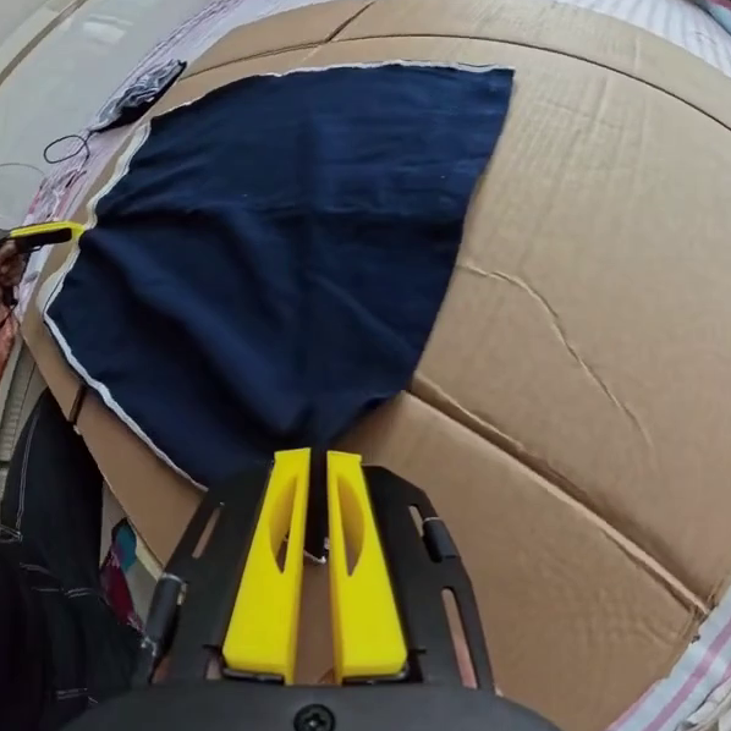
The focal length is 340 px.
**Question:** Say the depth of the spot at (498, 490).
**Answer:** 24.8 cm

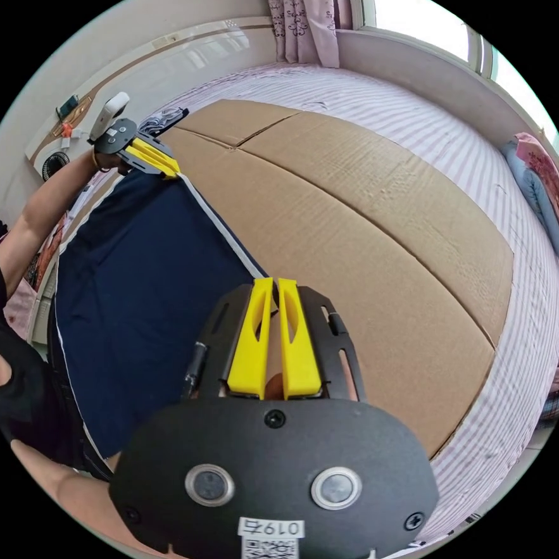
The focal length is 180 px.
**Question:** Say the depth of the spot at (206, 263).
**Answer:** 29.7 cm

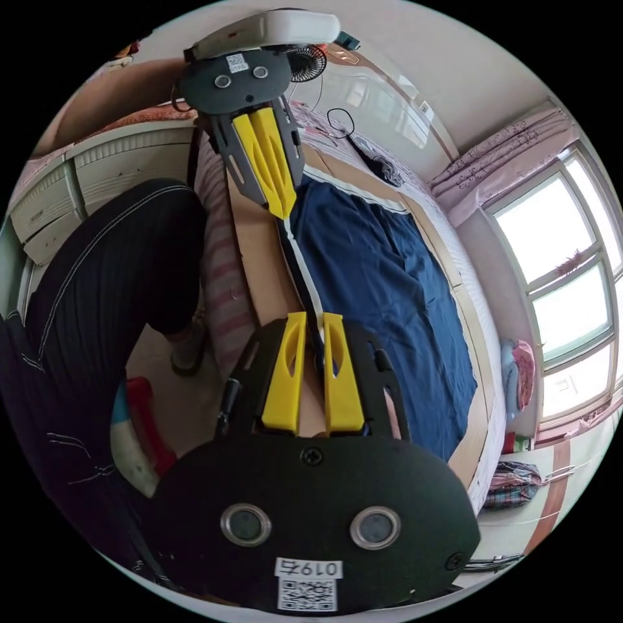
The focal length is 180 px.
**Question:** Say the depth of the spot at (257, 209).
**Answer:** 28.3 cm

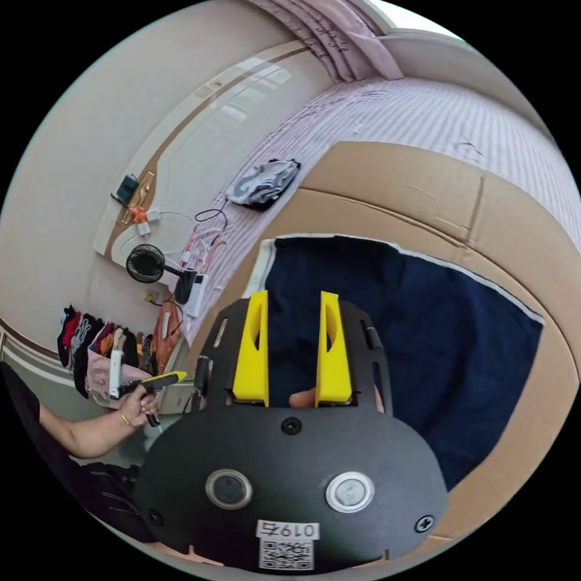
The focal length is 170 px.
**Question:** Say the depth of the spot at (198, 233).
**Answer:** 102.5 cm

